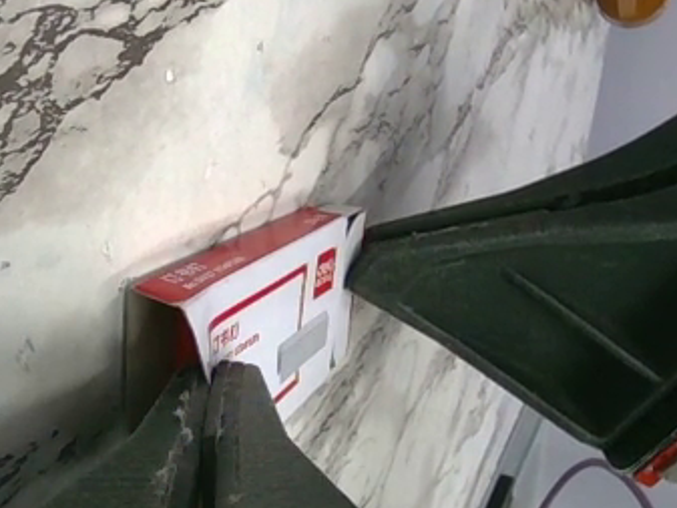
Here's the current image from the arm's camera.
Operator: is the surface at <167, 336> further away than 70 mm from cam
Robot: Yes.
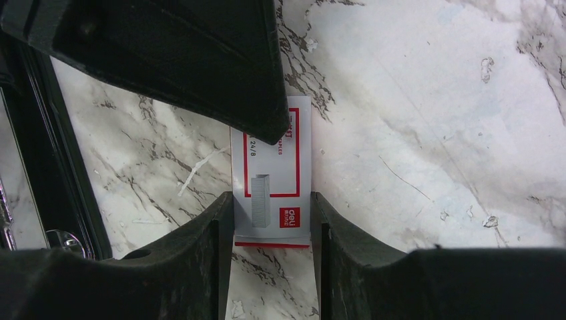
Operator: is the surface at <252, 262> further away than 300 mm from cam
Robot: No.
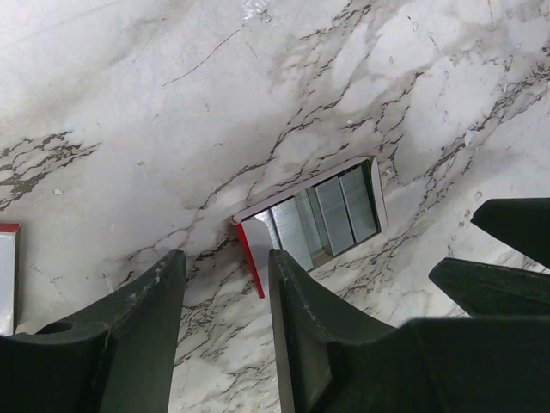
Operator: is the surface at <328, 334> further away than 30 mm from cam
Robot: Yes.
